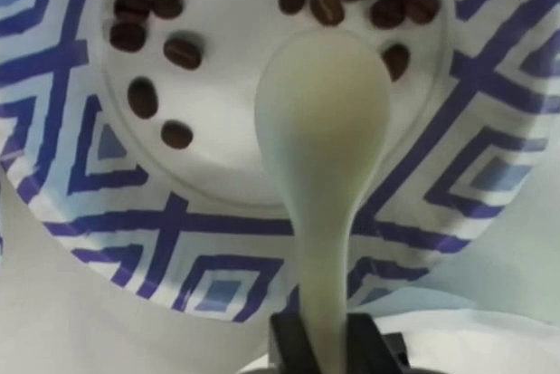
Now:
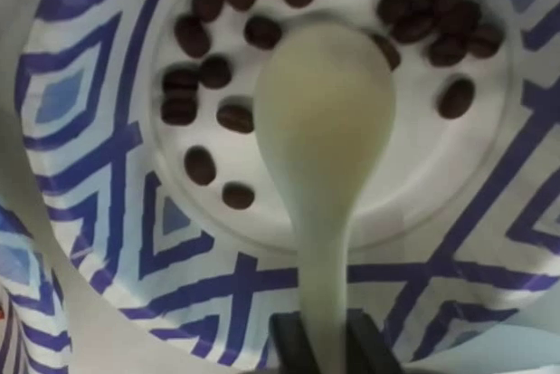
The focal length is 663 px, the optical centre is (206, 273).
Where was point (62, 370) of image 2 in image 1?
out of view
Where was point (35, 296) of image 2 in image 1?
out of view
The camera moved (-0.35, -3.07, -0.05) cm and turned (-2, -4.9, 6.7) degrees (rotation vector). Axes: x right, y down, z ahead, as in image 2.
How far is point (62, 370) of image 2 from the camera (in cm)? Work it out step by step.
Same point in image 1: out of view, so can't triangulate
Depth ≈ 20.1 cm
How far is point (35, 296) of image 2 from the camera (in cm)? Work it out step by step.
Same point in image 1: out of view, so can't triangulate
Depth ≈ 17.9 cm
